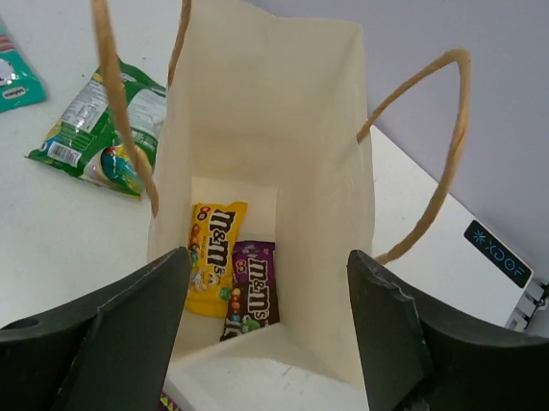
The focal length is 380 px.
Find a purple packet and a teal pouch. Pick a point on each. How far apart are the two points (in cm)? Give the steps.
Purple packet: pixel (252, 304), depth ≈ 40.7 cm
Teal pouch: pixel (7, 84), depth ≈ 42.7 cm
Offset across the image ≈ 37.6 cm
Depth offset = 42.7 - 40.7 = 2.0 cm
Distance = √(offset across the image² + depth offset²) = √(37.6² + 2.0²) = 37.7 cm
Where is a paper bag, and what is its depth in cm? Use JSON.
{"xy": [267, 105], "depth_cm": 29.2}
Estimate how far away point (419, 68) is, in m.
0.442
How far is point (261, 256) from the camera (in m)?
0.432
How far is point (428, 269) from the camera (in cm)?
49.5
